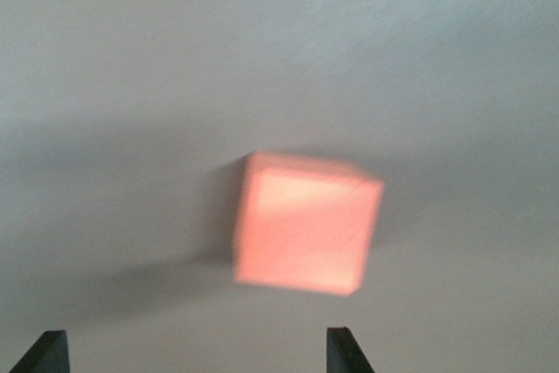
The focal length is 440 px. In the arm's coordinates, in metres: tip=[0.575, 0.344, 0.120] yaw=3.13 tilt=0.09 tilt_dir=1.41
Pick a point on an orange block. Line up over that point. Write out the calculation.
Orange block: at (307, 217)
Going straight down, the gripper lands at: (212, 228)
Gap right in the image ≈ 0.051 m
Gap up in the image ≈ 0.025 m
Image right, in the arm's axes = (cos(yaw), sin(yaw)) = (cos(3.13), sin(3.13)) = (-1.000, 0.012)
Image up, in the arm's axes = (-sin(yaw), cos(yaw)) = (-0.012, -1.000)
Move = gap right × image right + gap up × image up = 0.051 × (-1.000, 0.012) + 0.025 × (-0.012, -1.000) = (-0.051, -0.024) m
New position = tip + move = (0.575, 0.344) + (-0.051, -0.024) = (0.524, 0.320) m
Distance to move = √((-0.051)² + (-0.024)²) = 0.056 m
Lined up to begin with (within 0.02 m)? 0.056 ≥ 0.02, so no
